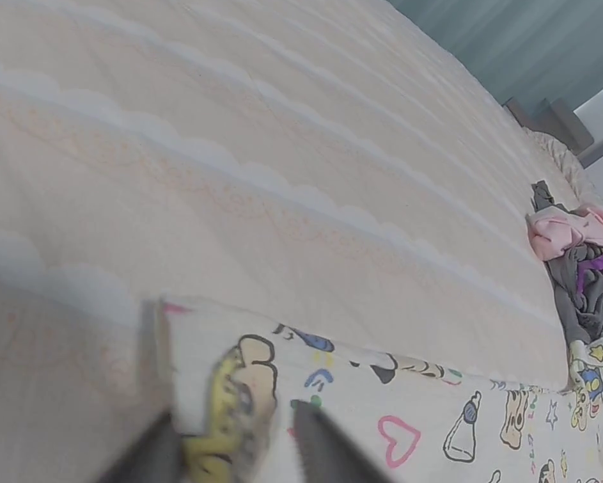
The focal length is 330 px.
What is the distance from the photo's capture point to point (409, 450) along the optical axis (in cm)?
12.4

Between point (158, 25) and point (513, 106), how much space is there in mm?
1985

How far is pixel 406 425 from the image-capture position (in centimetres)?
12.9

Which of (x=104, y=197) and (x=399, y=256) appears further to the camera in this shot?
(x=399, y=256)

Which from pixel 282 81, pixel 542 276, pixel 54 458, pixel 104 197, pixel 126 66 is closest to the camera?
pixel 54 458

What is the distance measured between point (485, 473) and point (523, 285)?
21.4cm

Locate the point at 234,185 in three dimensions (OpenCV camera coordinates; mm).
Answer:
(-29, -24, 140)

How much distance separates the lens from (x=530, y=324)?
27.2 cm

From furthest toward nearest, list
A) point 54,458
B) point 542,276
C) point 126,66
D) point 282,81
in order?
point 542,276 → point 282,81 → point 126,66 → point 54,458

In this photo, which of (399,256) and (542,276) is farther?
(542,276)

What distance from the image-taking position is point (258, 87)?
0.630ft

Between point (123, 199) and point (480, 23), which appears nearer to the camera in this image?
point (123, 199)

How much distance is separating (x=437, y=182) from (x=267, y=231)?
0.198m

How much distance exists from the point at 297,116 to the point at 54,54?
0.141 meters

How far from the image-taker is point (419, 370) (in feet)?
0.476

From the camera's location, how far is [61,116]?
0.345 feet

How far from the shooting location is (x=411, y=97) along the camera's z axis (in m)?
0.372

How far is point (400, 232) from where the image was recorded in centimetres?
20.1

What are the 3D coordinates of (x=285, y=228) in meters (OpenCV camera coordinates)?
(-0.007, -0.006, 0.146)

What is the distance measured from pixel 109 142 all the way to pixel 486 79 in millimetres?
1864

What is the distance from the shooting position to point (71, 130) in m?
0.105

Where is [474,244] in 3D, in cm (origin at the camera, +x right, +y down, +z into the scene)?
(14.3, 0.2, 26.5)

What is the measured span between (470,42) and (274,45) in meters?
1.506
